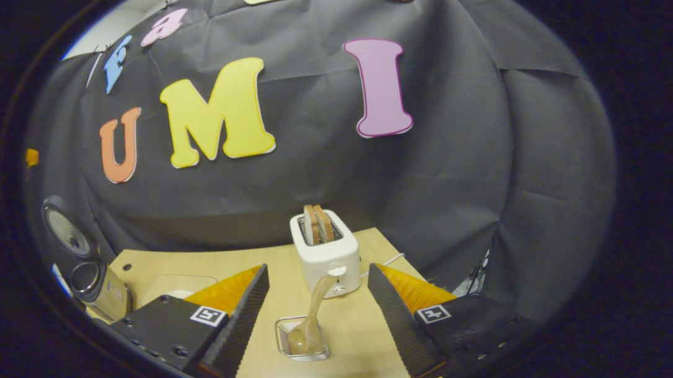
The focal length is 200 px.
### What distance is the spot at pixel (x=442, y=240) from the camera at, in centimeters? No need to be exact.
59 centimeters

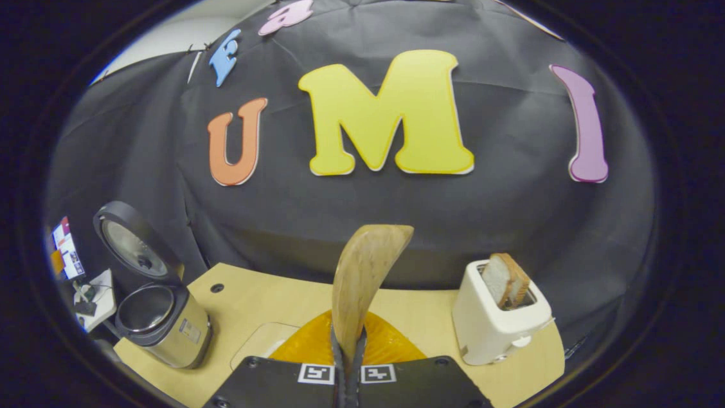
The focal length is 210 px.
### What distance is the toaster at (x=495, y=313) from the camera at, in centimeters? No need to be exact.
22 centimeters

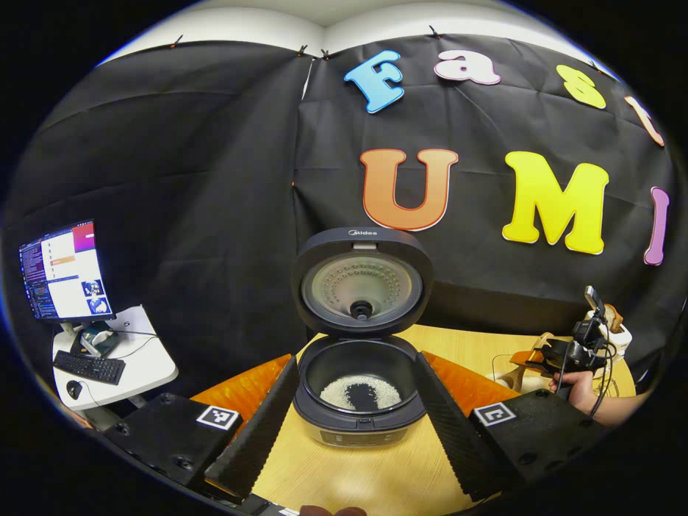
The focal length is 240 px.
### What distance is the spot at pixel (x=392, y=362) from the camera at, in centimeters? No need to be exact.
40 centimeters

